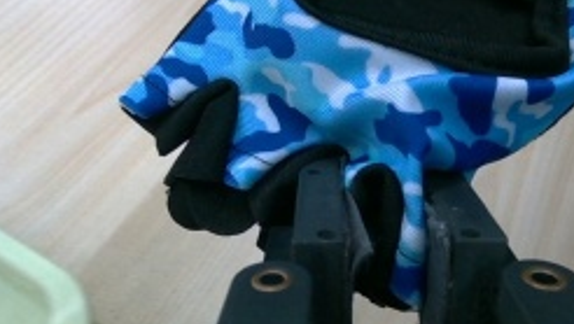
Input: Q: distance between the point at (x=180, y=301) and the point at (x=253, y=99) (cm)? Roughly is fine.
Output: 12 centimetres
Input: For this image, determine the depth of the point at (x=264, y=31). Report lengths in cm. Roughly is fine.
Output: 9 centimetres
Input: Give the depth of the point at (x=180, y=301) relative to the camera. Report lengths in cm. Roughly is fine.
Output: 20 centimetres
